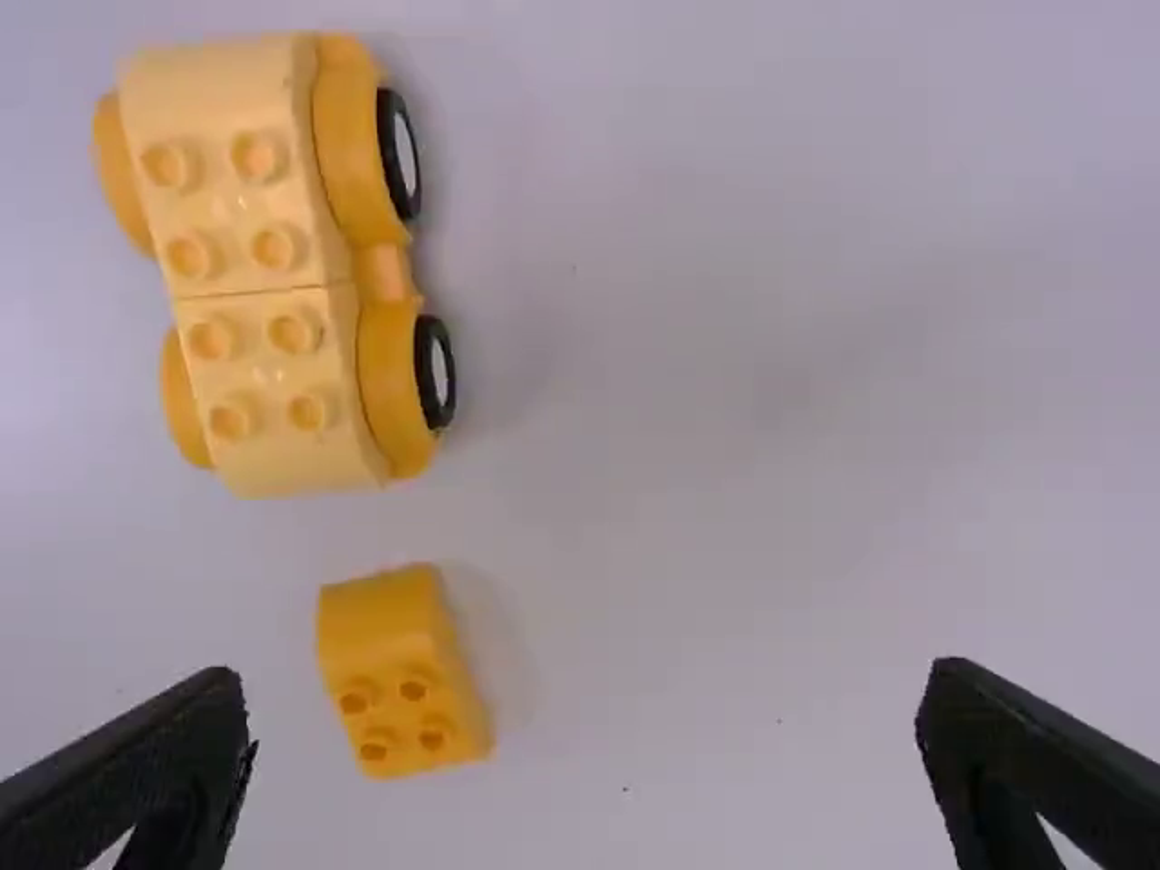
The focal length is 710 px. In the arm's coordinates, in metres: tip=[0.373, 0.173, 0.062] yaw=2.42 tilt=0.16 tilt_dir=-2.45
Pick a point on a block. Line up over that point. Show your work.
Block: pixel (396, 678)
Where the gripper would land: (578, 468)
Error right in the picture ≈ -0.048 m
Error up in the picture ≈ -0.049 m
Picture right, in the arm's axes = (cos(yaw), sin(yaw)) = (cos(2.42), sin(2.42)) = (-0.751, 0.661)
Picture up, in the arm's axes = (-sin(yaw), cos(yaw)) = (-0.661, -0.751)
Move = error right · picture right + error up · picture up = -0.048 · (-0.751, 0.661) + (-0.049) · (-0.661, -0.751) = (0.068, 0.005) m
Target = tip + move = (0.373, 0.173) + (0.068, 0.005) = (0.441, 0.178) m
Distance to move = √(0.068² + 0.005²) = 0.068 m
Lined up to begin with (within 0.02 m)? 0.068 ≥ 0.02, so no
